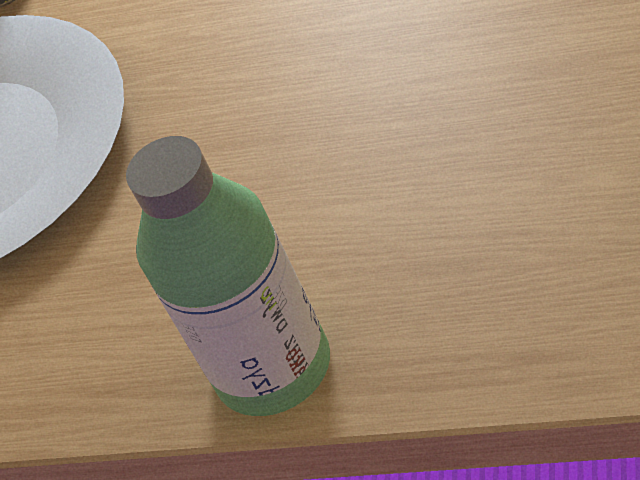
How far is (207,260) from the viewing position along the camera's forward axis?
60.0cm

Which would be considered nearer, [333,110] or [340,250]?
[340,250]

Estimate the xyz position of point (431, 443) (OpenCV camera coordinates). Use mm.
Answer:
(45, 83, 647)

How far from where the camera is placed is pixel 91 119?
805 millimetres

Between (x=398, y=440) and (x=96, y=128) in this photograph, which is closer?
(x=398, y=440)

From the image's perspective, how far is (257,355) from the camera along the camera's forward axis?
640 mm

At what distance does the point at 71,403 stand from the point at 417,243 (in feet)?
0.556

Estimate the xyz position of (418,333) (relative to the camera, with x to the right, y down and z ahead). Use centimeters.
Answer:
(4.2, 4.0, 67.6)

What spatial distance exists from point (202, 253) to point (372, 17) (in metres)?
0.253

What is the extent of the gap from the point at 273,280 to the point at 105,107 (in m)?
0.219

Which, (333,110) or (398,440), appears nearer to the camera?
(398,440)

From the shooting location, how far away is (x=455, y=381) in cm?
65.5

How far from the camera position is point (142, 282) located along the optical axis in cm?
74.0

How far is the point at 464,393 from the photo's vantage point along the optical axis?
2.131 feet

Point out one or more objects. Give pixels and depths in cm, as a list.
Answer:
- bottle (225, 280): 60.5 cm

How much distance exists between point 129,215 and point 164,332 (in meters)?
0.079

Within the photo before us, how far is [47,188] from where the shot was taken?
0.784 meters

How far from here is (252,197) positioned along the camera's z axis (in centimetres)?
61.9
